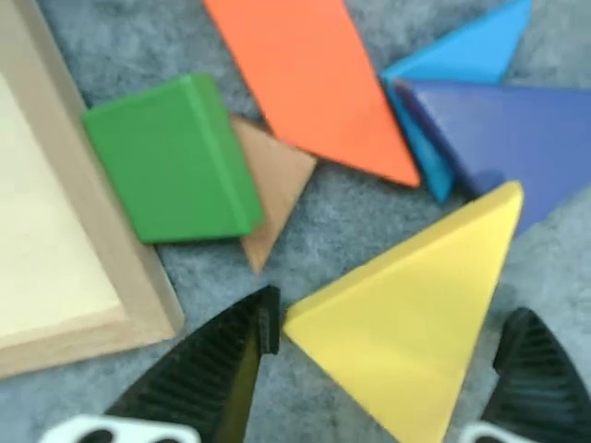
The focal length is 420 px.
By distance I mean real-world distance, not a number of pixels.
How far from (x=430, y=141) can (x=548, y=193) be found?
29mm

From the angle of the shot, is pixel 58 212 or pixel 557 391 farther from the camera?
pixel 58 212

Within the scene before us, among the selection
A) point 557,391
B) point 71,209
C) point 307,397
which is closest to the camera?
point 557,391

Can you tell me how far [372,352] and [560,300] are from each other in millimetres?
55

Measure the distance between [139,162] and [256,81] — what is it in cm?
3.3

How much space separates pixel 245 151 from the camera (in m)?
0.097

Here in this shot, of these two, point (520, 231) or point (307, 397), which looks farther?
point (307, 397)

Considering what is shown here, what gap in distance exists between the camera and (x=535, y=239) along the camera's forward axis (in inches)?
4.30

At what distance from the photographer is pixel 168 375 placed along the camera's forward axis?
0.087 meters

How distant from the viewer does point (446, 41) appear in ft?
0.280

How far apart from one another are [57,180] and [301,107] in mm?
61

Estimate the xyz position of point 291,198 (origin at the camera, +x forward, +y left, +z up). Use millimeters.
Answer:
(100, 4, 6)

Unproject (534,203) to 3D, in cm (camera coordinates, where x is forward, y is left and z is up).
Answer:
(9.4, -5.1, 0.4)

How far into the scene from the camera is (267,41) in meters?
0.088

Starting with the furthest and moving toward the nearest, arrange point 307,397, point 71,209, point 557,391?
point 307,397 → point 71,209 → point 557,391

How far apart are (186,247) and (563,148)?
0.095 meters

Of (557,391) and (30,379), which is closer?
(557,391)

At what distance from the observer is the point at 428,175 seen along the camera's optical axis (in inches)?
3.83

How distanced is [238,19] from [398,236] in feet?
0.212

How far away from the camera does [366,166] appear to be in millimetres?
96

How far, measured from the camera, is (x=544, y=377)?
8.5 cm

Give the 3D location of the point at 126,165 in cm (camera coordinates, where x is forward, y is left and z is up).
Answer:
(9.8, 4.2, 1.3)

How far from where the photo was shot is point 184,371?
89 millimetres
